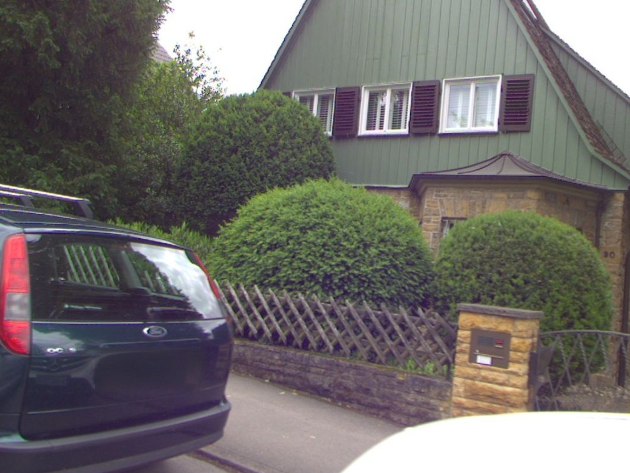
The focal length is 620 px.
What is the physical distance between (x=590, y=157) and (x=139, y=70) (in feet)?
27.8

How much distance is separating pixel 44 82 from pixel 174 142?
2.71m

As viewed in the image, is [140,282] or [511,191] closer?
[140,282]

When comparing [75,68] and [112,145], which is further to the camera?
[112,145]

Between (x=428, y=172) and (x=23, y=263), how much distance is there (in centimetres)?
1001

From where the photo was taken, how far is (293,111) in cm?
1178

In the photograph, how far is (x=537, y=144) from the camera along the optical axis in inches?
430

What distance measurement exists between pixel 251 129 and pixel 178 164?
192 centimetres

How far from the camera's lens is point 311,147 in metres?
11.5

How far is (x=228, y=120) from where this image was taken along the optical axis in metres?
11.4

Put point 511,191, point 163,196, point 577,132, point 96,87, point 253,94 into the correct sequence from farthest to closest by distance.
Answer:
1. point 163,196
2. point 253,94
3. point 96,87
4. point 577,132
5. point 511,191

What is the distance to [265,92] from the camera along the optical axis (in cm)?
1238

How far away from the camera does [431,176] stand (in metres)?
10.4

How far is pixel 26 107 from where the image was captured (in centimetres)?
1171

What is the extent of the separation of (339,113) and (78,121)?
5.15m

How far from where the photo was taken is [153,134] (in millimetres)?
14142

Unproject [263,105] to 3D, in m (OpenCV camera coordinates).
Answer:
(-0.94, -2.32, 11.53)

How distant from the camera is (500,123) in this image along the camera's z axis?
37.3 ft

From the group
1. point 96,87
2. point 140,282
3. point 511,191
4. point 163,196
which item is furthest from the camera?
point 163,196

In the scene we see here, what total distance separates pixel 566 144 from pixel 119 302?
8938mm

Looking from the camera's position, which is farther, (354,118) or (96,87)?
(354,118)

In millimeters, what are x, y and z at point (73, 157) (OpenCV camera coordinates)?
(-4231, -1336, 11249)

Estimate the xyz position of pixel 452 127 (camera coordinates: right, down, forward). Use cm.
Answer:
(277, -210, 1220)
